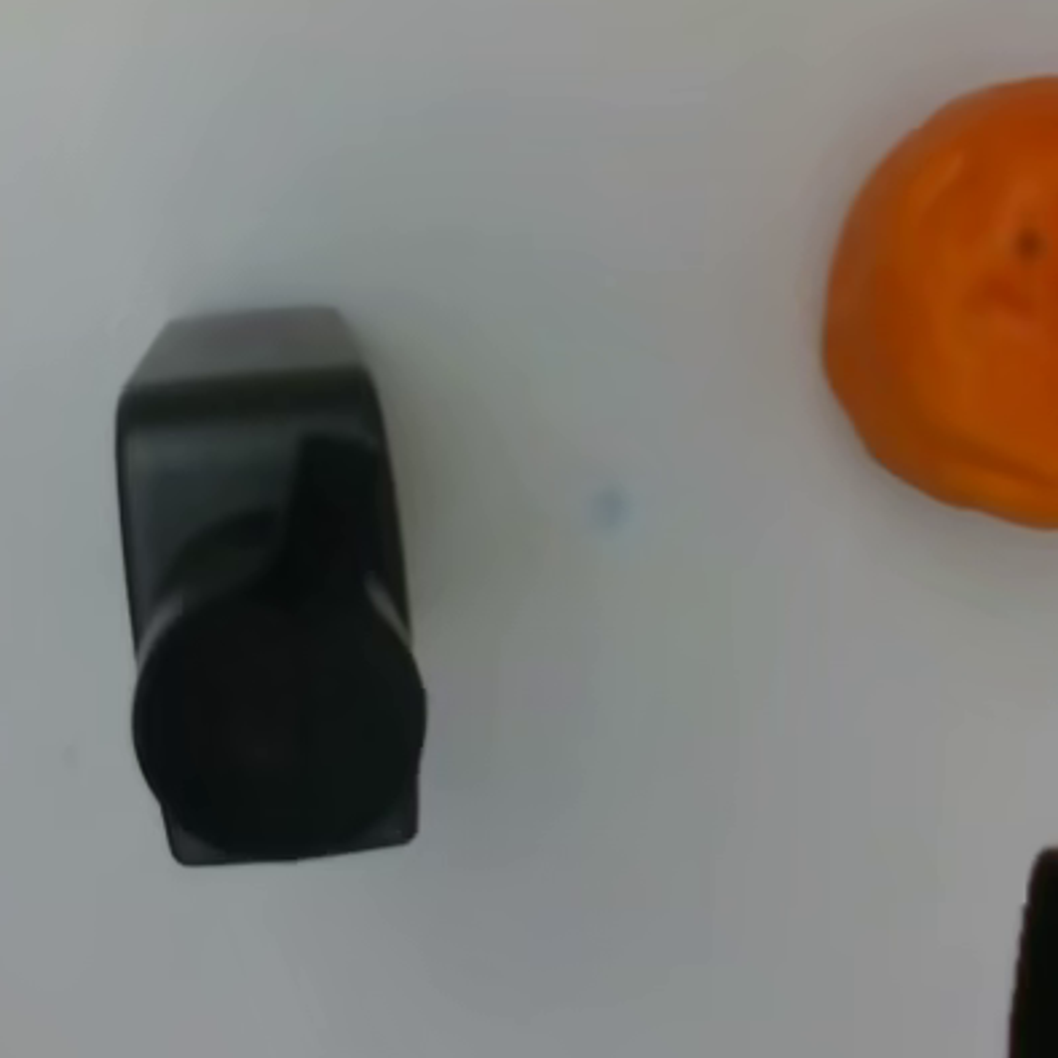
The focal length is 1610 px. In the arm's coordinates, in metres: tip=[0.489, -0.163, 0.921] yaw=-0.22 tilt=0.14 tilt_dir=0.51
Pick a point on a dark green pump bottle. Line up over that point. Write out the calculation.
Dark green pump bottle: at (274, 601)
Spot straight below the gripper: (327, 660)
Gap right in the image ~ -0.005 m
Gap up in the image ~ 0.006 m
Image right, in the arm's axes = (cos(yaw), sin(yaw)) = (cos(-0.22), sin(-0.22)) = (0.976, -0.218)
Image up, in the arm's axes = (-sin(yaw), cos(yaw)) = (0.218, 0.976)
Move = gap right * image right + gap up * image up = -0.005 * (0.976, -0.218) + 0.006 * (0.218, 0.976) = (-0.004, 0.007) m
Goal = tip + move = (0.489, -0.163) + (-0.004, 0.007) = (0.485, -0.156) m
Length of the move = sqrt((-0.004)**2 + 0.007**2) = 0.008 m
Already lined up (within 0.02 m)? 0.008 < 0.02, so yes
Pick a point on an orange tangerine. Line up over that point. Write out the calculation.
Orange tangerine: at (1016, 301)
Spot straight below the gripper: (327, 660)
Gap right in the image ~ 0.114 m
Gap up in the image ~ 0.025 m
Image right, in the arm's axes = (cos(yaw), sin(yaw)) = (cos(-0.22), sin(-0.22)) = (0.976, -0.218)
Image up, in the arm's axes = (-sin(yaw), cos(yaw)) = (0.218, 0.976)
Move = gap right * image right + gap up * image up = 0.114 * (0.976, -0.218) + 0.025 * (0.218, 0.976) = (0.117, 0.000) m
Goal = tip + move = (0.489, -0.163) + (0.117, 0.000) = (0.606, -0.163) m
Length of the move = sqrt(0.117**2 + 0.000**2) = 0.117 m
Already lined up (within 0.02 m)? 0.117 >= 0.02, so no
